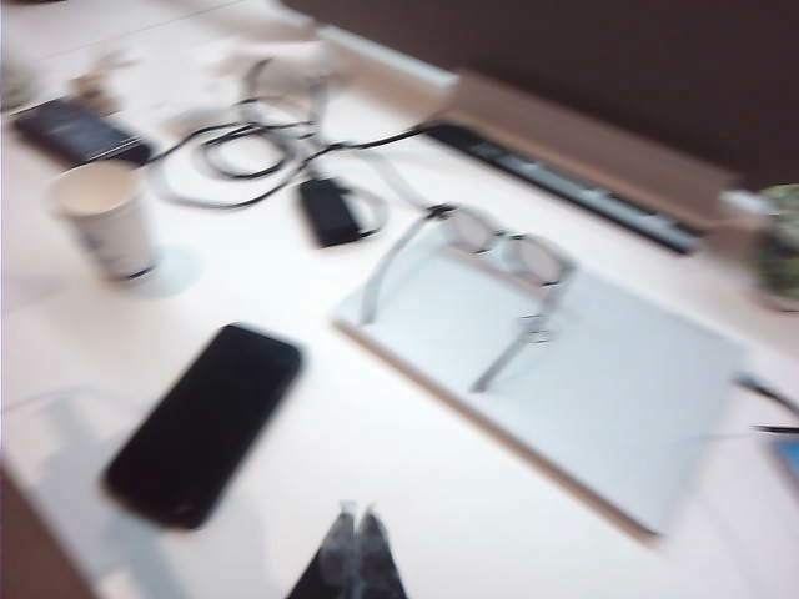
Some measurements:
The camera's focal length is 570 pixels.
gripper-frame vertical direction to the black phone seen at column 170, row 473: down
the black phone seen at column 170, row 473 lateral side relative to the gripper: left
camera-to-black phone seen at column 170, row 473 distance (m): 0.391
